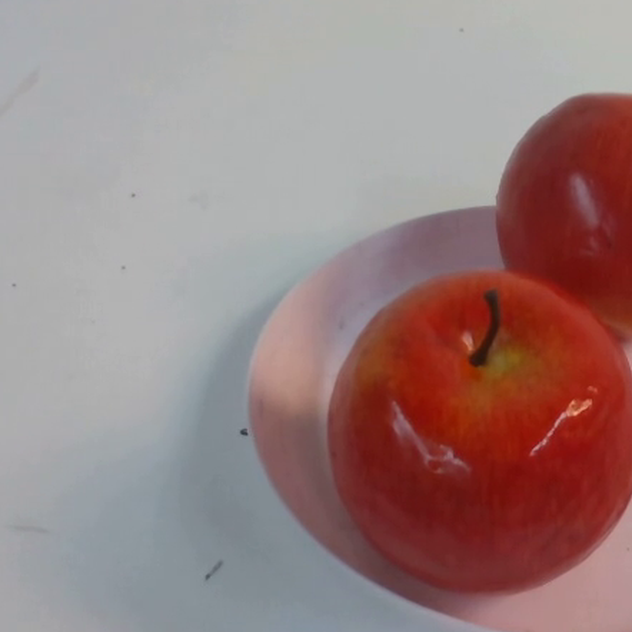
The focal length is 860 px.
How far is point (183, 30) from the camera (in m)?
0.507
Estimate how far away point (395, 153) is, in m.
0.407
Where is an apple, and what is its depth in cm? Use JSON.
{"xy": [484, 413], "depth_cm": 18.9}
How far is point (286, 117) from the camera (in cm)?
43.4
